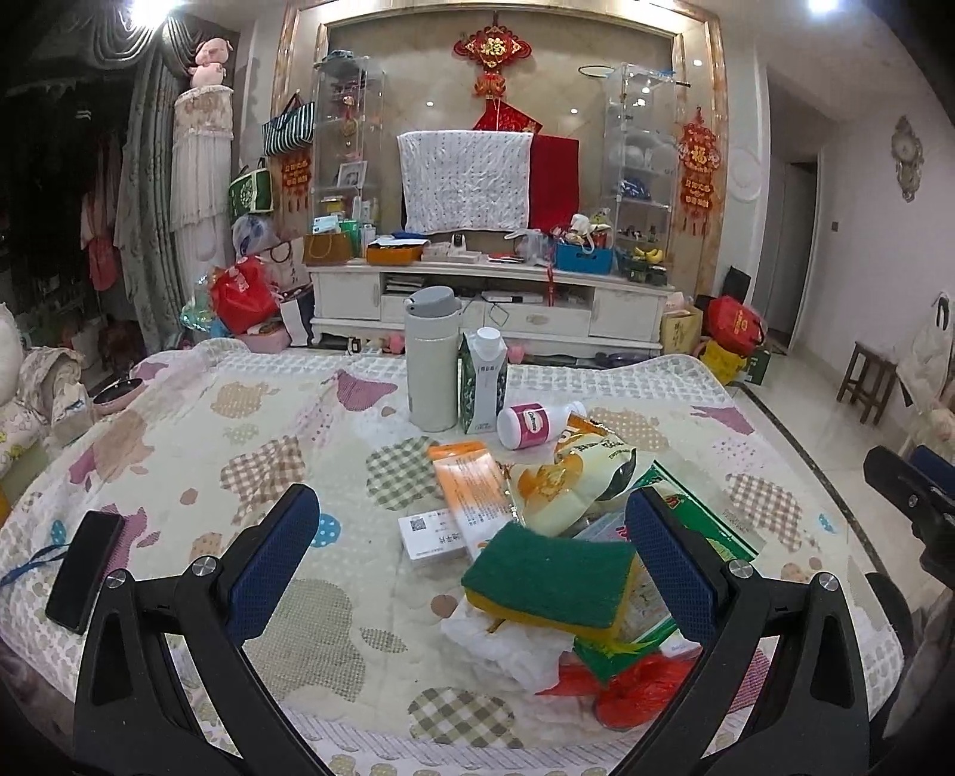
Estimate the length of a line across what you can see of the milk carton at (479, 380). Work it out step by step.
Physical span: about 4.8 cm
Opposite edges: (459, 380), (500, 381)
Span in pixels = sqrt((500 - 459)^2 + (381 - 380)^2) = 41 px
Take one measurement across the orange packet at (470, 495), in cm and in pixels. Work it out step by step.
Physical span: about 5.2 cm
Opposite edges: (447, 505), (504, 482)
Span in pixels = sqrt((504 - 447)^2 + (505 - 482)^2) = 61 px
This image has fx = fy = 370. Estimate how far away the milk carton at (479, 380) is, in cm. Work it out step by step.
Depth = focal length * physical span / span in pixels = 370 * 4.8 / 41 = 43.3 cm
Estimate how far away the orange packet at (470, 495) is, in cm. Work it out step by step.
Depth = focal length * physical span / span in pixels = 370 * 5.2 / 61 = 31.5 cm
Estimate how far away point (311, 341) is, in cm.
189.4
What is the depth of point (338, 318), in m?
1.857
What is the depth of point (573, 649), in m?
0.164
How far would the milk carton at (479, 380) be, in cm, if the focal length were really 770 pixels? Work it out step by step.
Depth = focal length * physical span / span in pixels = 770 * 4.8 / 41 = 90.1 cm
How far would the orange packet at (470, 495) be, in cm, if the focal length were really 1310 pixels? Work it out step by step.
Depth = focal length * physical span / span in pixels = 1310 * 5.2 / 61 = 111.7 cm
